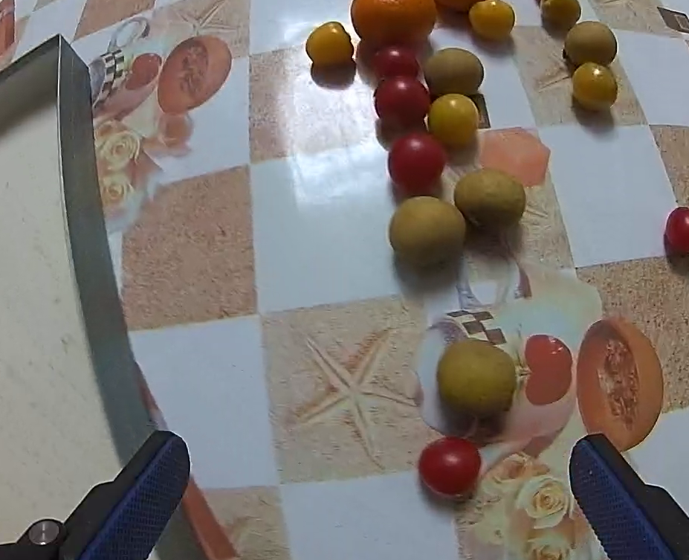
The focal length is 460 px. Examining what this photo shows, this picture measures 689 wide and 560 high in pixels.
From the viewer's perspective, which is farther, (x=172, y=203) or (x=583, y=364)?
(x=172, y=203)

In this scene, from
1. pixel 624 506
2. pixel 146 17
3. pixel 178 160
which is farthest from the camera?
pixel 146 17

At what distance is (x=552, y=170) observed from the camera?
178mm

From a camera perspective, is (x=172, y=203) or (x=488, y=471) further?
(x=172, y=203)

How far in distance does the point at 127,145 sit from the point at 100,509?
18.4 cm

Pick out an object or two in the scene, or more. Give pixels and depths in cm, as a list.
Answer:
- large shallow grey-rimmed tray (78, 183): 17.8 cm
- red tomato (448, 465): 14.1 cm
- green fruit (476, 376): 14.1 cm

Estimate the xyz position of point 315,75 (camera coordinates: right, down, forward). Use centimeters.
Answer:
(-1.5, -9.7, 20.2)

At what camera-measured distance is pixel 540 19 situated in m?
0.200

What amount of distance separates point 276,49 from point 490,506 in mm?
227

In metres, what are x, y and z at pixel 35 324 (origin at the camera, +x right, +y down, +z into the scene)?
(-0.147, 0.019, 0.181)

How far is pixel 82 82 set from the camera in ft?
0.681

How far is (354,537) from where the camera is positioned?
5.98 inches

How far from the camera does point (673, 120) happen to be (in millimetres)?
178

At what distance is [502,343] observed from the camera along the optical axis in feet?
0.536

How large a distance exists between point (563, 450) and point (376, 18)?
193 mm

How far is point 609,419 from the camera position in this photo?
151 millimetres

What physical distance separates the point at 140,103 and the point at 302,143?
0.317 ft

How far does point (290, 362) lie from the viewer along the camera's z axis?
170 mm
